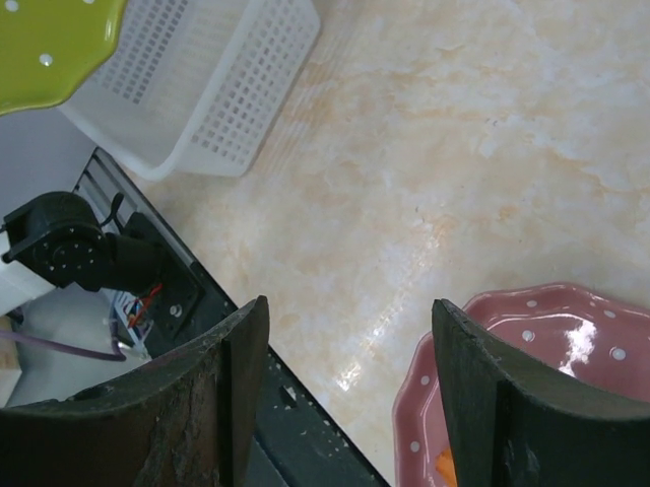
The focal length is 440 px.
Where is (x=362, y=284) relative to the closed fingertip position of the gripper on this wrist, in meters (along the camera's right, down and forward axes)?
(0.023, 0.013, 0.217)

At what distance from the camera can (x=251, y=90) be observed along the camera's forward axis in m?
0.42

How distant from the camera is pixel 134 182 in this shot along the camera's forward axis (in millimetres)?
645

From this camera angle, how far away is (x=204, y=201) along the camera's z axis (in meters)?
0.53

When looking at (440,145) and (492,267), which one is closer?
(492,267)

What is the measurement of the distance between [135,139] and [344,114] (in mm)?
256

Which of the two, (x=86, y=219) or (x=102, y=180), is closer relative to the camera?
(x=86, y=219)

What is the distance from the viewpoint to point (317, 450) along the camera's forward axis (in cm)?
35.2

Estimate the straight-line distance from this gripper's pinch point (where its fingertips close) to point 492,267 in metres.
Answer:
0.19

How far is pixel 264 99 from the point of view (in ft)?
1.46

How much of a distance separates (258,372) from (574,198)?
0.24 meters

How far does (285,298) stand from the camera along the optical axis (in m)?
0.41

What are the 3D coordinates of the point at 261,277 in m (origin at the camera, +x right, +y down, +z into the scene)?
(-0.062, 0.034, 0.442)

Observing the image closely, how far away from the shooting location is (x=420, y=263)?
13.28 inches

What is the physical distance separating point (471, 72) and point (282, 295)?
0.840 ft

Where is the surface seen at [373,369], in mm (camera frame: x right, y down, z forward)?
(38, 99, 340)

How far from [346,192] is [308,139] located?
84mm

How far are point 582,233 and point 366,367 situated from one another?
0.18m

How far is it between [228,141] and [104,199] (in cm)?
34.7

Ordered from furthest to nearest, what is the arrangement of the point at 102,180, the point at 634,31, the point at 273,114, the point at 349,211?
1. the point at 102,180
2. the point at 273,114
3. the point at 349,211
4. the point at 634,31

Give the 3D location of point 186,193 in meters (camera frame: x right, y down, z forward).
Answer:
(-0.170, -0.062, 0.558)

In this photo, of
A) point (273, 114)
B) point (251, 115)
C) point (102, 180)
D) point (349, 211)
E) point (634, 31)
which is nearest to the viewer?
point (634, 31)

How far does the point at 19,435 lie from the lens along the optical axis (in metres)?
0.04

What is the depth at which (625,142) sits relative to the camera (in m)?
0.27

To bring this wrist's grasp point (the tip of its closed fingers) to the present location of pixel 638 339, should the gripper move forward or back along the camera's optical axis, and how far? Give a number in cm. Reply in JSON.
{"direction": "forward", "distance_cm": 8.0}

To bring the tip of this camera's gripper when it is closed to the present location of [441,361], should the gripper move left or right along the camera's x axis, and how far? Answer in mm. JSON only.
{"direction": "right", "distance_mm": 26}

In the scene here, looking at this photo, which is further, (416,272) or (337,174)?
(337,174)
